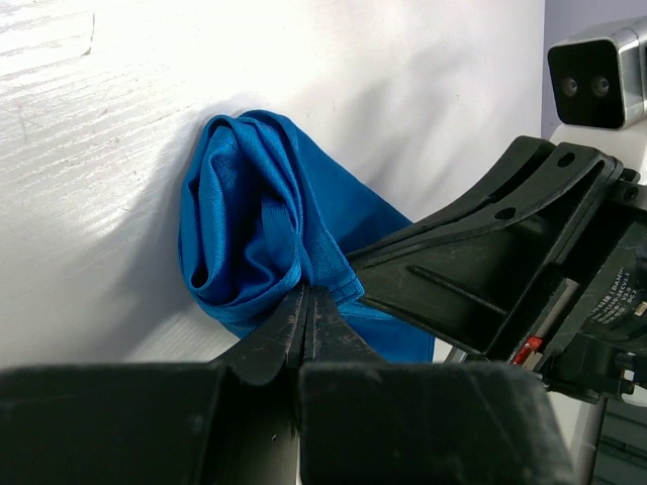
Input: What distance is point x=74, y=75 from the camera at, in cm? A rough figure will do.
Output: ~11 centimetres
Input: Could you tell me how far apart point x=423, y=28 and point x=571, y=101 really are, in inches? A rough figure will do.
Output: ~4 inches
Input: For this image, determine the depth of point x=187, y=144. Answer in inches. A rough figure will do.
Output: ~6 inches
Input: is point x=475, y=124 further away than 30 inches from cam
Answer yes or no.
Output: No
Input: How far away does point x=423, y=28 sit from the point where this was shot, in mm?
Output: ~265 millimetres
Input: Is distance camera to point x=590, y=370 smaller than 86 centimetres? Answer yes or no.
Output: Yes
